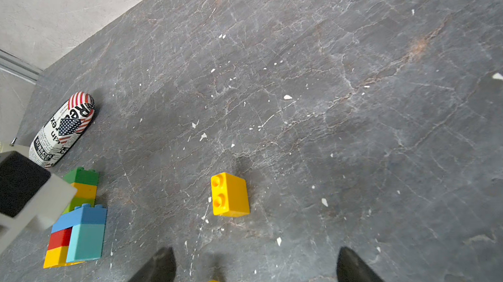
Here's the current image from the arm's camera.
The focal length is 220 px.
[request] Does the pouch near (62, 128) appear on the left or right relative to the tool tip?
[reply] Left
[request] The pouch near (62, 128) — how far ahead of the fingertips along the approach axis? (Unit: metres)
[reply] 0.272 meters
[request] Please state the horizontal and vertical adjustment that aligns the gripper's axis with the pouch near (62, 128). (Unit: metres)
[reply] 0.335 meters to the left, 0.073 meters down
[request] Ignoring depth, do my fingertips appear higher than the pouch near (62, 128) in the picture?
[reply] No
